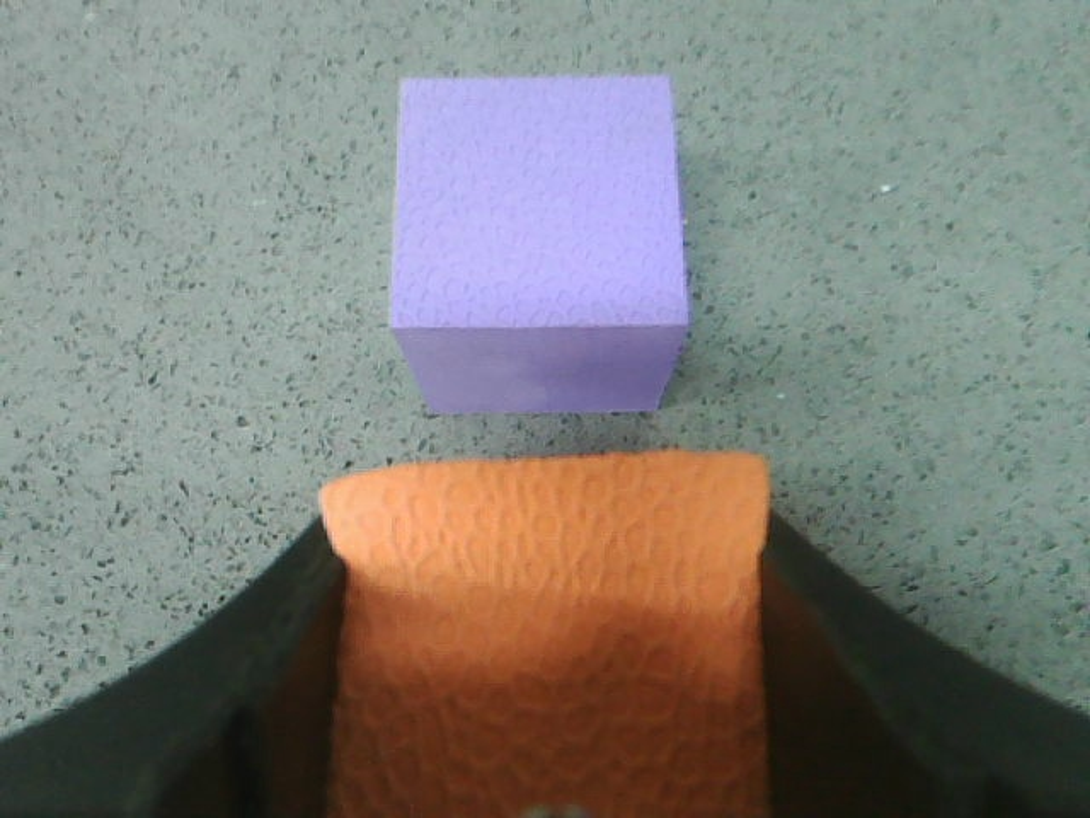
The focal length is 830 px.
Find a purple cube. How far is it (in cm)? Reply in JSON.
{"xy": [539, 299], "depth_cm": 16.8}
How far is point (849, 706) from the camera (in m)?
0.08
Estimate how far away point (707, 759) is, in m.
0.10
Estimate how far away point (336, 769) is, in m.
0.09
